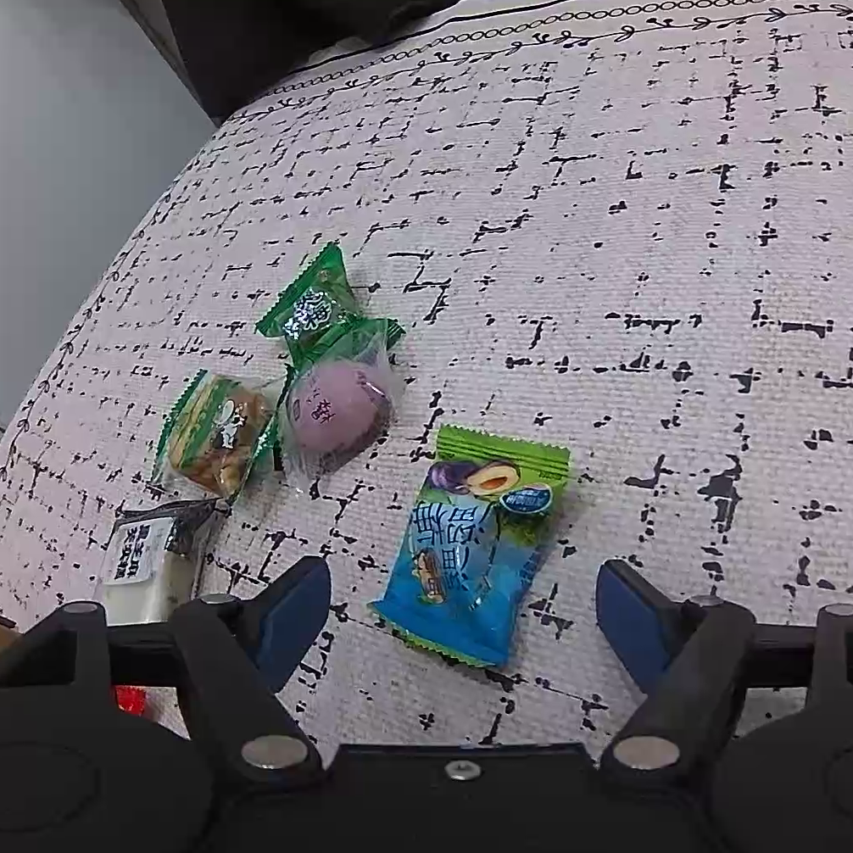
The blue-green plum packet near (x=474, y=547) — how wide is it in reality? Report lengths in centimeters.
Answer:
3.8 centimeters
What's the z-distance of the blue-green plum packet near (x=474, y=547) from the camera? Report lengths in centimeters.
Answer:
16.2 centimeters
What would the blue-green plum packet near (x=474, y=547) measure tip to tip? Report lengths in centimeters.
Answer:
6.2 centimeters
